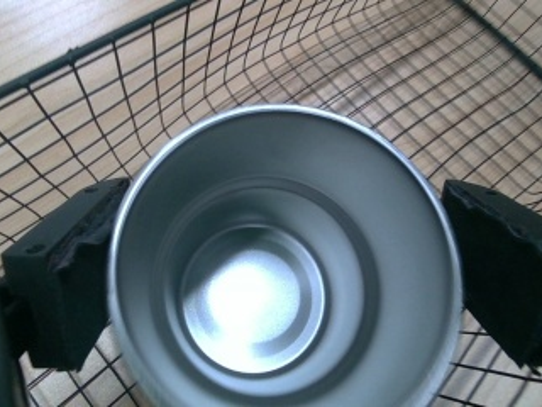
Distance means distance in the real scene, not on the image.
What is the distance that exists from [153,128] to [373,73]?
12.9cm

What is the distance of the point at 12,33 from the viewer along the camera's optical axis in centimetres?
19.1

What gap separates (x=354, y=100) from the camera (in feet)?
0.676

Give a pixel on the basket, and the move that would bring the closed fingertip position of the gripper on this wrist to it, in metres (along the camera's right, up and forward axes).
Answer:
(429, 77), offset (0.092, 0.071, 0.113)

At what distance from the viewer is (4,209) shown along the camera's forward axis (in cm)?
15.9

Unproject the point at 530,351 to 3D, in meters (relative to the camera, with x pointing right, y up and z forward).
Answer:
(0.048, -0.028, 0.069)

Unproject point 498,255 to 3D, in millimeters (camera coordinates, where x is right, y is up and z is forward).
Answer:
(47, -11, 76)

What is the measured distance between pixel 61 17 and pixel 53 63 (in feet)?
0.461

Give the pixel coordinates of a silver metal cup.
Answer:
(285, 255)

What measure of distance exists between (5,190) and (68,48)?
0.276 feet

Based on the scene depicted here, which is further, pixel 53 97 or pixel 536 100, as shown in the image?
pixel 536 100

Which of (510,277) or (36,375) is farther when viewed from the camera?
(36,375)

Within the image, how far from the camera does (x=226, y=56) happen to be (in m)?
0.204

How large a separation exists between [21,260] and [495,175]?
221 mm

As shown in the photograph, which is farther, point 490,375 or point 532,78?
point 532,78

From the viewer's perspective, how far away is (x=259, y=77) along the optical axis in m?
0.203

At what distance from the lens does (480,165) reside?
0.204 meters

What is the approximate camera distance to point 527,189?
205 mm

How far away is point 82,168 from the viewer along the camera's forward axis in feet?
0.553
